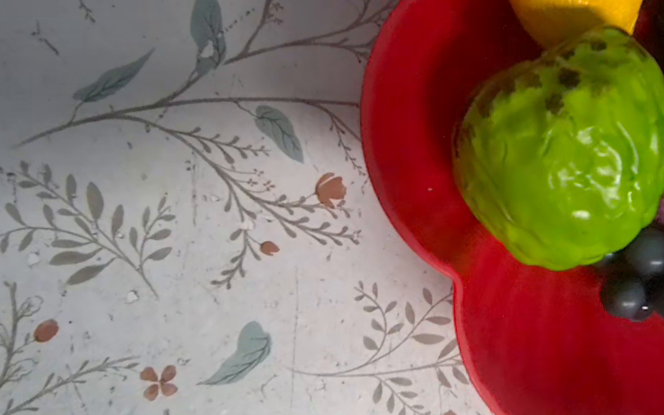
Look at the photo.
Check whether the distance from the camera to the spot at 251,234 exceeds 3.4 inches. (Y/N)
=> Y
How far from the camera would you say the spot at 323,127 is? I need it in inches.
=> 8.5 inches
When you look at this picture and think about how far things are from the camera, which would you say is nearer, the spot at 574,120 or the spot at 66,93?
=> The spot at 574,120
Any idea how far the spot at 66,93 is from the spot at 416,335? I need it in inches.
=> 5.7 inches
